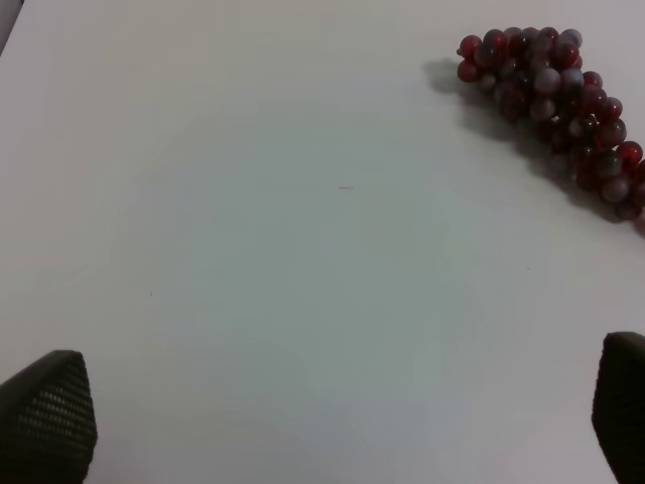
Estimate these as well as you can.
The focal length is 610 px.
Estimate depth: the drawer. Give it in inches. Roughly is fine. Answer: no drawer in view
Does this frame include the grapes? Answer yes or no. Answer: yes
